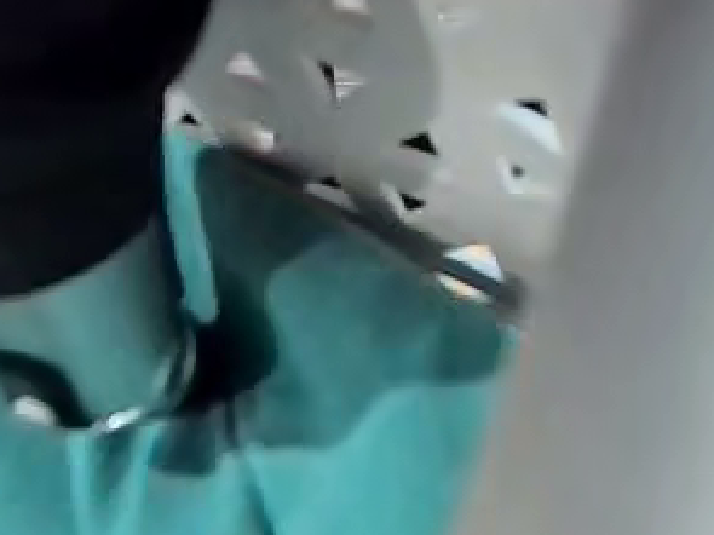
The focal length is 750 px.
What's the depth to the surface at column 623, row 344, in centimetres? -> The camera is 8.9 cm from the surface at column 623, row 344.
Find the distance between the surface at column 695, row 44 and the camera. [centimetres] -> I'd estimate 8.8 cm.
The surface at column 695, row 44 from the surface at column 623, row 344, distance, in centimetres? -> approx 3.8 cm
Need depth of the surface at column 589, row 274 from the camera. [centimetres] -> Somewhere near 9.2 cm.
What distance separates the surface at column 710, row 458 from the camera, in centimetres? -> Depth: 8.5 cm.
